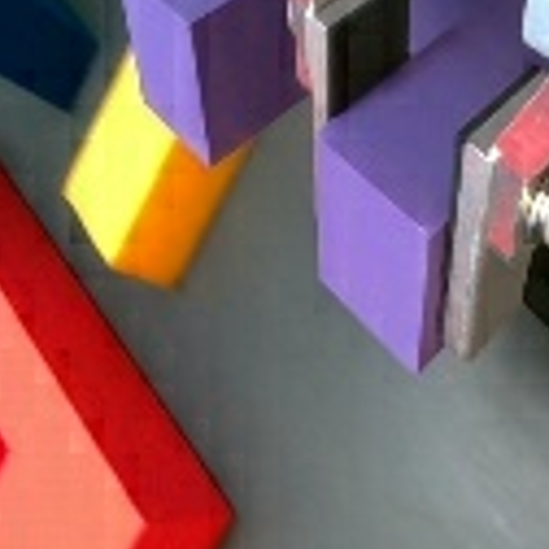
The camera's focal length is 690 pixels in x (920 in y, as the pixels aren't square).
The distance separating the surface at (193,111) and the surface at (355,511) is roughly 125 millimeters.
The distance between the lens and the surface at (355,50) is 142 millimeters.
The depth of the surface at (193,111) is 182 millimeters.
The surface at (89,250) lies at roughly 337 millimeters from the camera.
In camera coordinates, the surface at (442,285) has a depth of 134 millimeters.
Comparing the surface at (150,302) and the surface at (355,511), the smaller distance from the camera belongs to the surface at (355,511).
The surface at (520,272) sits 133 millimeters from the camera.
